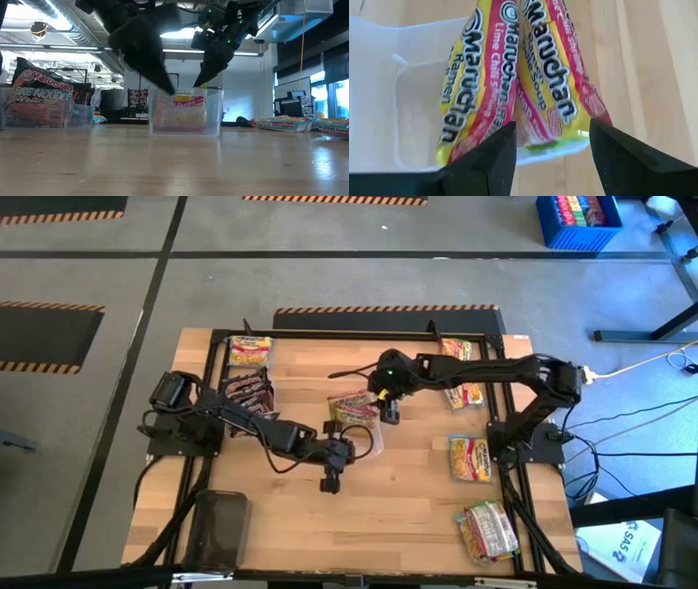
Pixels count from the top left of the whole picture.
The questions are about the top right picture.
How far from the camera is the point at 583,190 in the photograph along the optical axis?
204 millimetres

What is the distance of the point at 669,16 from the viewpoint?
25.7cm

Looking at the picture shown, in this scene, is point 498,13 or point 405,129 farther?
point 405,129

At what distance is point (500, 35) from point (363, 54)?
20.5cm

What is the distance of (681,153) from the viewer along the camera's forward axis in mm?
213

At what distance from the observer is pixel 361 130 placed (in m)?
0.220

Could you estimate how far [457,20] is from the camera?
0.255m

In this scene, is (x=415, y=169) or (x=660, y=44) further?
(x=660, y=44)

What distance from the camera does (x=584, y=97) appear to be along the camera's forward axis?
11.3cm

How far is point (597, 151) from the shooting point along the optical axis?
91 millimetres

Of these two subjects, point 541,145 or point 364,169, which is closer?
point 541,145

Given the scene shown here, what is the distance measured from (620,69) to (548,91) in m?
0.159

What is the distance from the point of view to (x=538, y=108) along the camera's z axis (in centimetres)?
12.3

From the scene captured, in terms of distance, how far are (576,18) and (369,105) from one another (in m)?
0.261

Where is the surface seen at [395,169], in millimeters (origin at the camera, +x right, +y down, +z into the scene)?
(-129, 72, 209)

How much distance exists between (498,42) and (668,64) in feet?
0.723

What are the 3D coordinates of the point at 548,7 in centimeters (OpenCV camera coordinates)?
(1.7, -5.8, 13.1)
